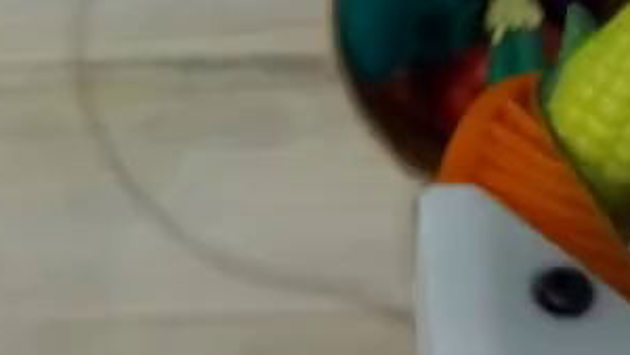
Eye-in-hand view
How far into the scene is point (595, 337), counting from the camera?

0.106 m

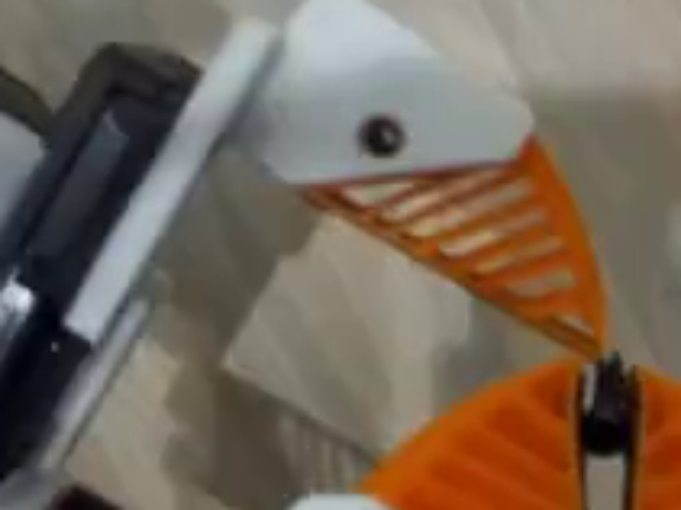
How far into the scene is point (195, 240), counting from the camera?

0.442 m

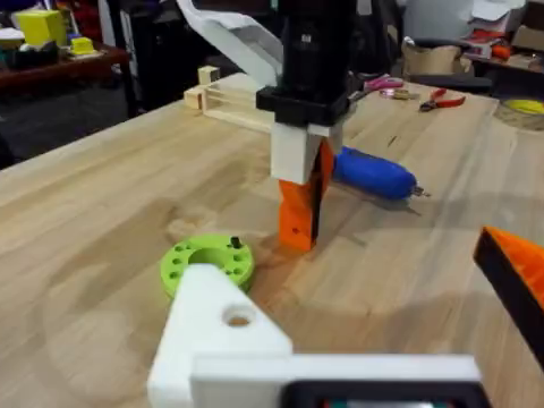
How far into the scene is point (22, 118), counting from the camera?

2.950 m

